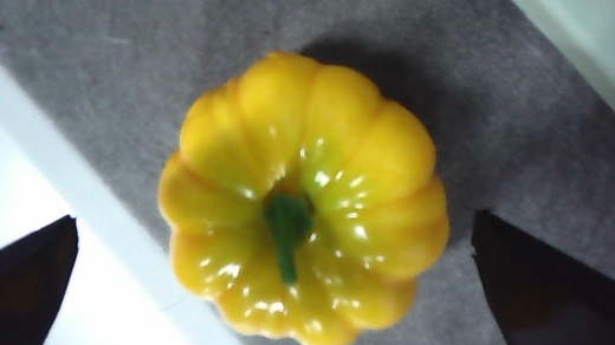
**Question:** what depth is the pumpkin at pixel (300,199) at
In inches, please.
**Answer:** 5.3 inches

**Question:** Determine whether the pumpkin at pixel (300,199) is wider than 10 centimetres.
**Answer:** no

